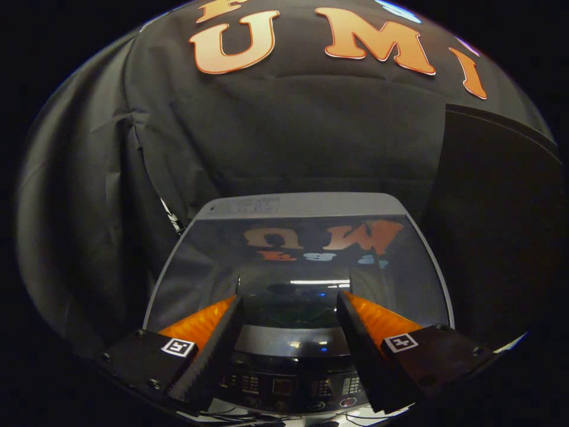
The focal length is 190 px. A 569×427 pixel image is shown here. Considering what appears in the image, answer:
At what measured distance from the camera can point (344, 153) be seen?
55.1 cm

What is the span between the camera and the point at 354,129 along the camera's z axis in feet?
1.630

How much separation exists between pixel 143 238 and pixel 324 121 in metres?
0.802

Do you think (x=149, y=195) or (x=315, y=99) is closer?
(x=315, y=99)

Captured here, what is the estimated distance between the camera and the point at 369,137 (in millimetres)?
504

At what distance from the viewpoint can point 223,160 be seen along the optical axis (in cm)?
63.2

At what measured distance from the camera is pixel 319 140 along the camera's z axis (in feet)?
1.767

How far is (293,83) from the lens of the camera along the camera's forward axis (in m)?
0.429

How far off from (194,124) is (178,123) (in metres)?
0.073

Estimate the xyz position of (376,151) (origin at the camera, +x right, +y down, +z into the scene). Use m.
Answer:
(0.288, -0.227, 0.526)

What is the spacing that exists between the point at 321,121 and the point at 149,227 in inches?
29.62

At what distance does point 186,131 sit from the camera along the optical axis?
572 millimetres

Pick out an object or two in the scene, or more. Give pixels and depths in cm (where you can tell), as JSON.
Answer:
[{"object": "dark control panel", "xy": [284, 385]}, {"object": "black cloth wall", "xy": [284, 136], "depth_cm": 54.7}]

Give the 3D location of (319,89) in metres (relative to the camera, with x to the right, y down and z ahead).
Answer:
(0.096, -0.413, 0.430)

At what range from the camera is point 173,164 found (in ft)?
2.016

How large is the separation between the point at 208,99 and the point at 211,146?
19.8 centimetres
